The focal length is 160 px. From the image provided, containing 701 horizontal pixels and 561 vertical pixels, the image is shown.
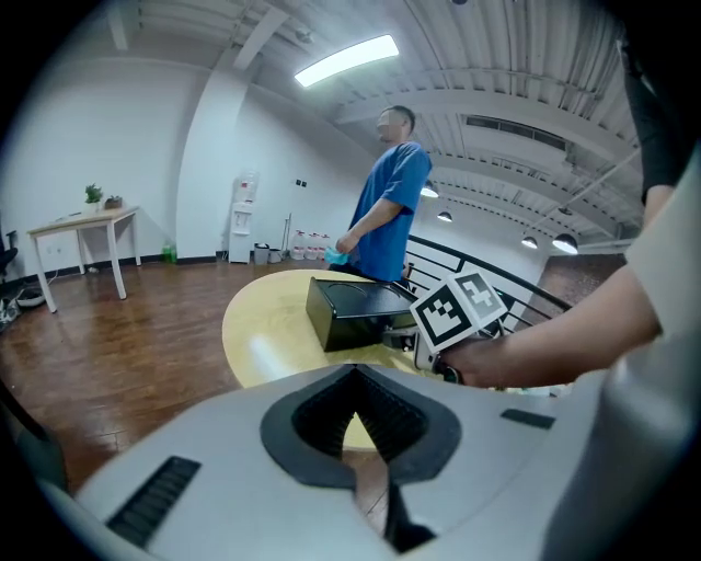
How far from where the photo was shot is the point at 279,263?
2533mm

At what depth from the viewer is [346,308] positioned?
280mm

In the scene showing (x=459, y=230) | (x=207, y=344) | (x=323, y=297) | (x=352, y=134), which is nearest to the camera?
(x=323, y=297)

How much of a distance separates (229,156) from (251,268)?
1597 millimetres

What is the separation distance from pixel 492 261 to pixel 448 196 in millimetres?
2537

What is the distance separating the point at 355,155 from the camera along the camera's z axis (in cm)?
298.3

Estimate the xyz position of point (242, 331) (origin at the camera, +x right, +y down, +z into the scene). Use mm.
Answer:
(-199, 88, 260)

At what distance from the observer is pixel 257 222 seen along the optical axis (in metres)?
2.30

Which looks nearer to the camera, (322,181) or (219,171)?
(219,171)

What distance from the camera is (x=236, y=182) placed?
180.2 centimetres

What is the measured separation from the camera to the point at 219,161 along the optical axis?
1.48 meters

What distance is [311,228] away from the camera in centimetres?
307.7

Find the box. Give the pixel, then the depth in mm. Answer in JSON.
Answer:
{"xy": [351, 312], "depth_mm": 270}

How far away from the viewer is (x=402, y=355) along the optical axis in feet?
1.02

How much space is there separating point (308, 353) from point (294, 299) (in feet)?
0.59

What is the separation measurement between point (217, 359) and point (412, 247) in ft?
17.50

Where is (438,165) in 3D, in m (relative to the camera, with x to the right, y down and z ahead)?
(1.796, -2.456, 2.829)

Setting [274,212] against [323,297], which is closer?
[323,297]
